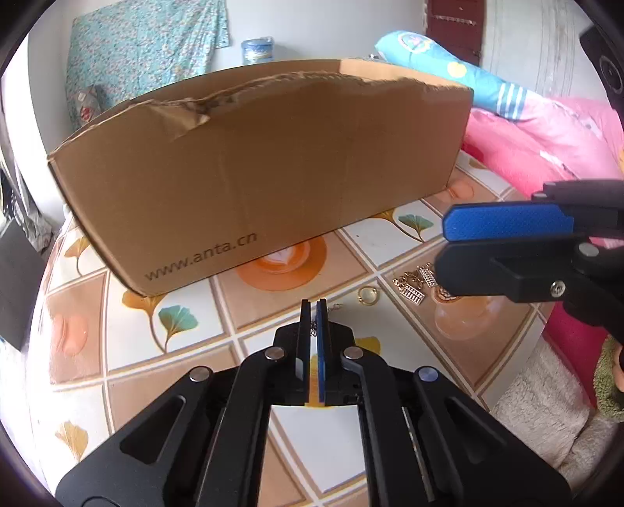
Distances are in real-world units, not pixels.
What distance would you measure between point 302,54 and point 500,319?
2307mm

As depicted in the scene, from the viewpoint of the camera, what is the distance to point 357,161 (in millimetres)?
137

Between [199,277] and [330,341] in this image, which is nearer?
[330,341]

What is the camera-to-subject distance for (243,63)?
1360 millimetres

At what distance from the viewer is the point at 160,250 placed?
0.110m

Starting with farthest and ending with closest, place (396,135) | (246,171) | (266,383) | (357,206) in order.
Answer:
(357,206) → (396,135) → (246,171) → (266,383)

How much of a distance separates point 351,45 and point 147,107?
2.554 metres

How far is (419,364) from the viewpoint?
109 millimetres

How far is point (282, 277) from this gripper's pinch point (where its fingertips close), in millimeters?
32

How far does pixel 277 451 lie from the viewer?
8.0 centimetres

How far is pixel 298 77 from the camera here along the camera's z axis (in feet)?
0.281

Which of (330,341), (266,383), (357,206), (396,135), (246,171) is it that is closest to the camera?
(266,383)

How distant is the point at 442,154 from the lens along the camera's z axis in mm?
175

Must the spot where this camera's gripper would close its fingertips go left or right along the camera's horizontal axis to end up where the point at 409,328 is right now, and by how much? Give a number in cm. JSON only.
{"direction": "right", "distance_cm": 5.5}

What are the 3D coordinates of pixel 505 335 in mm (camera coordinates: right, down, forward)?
(127, 57, 114)

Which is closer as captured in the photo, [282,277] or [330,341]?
[330,341]

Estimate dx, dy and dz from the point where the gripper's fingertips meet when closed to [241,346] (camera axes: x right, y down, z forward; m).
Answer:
(-0.039, 0.018, -0.013)

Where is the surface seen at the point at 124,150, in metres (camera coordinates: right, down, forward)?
(-0.078, -0.040, 0.069)

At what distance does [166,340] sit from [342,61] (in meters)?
0.380

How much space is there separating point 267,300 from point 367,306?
5.9cm

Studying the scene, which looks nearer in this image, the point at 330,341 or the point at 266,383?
the point at 266,383

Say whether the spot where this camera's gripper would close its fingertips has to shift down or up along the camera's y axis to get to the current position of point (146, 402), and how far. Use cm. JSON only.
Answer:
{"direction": "down", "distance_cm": 4.9}

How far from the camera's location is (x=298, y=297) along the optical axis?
140 millimetres

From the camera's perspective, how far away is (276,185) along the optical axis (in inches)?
4.82

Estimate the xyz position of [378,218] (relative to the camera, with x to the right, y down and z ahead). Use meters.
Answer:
(0.053, -0.025, 0.189)

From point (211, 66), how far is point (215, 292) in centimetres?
202.0

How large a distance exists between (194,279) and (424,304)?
146mm
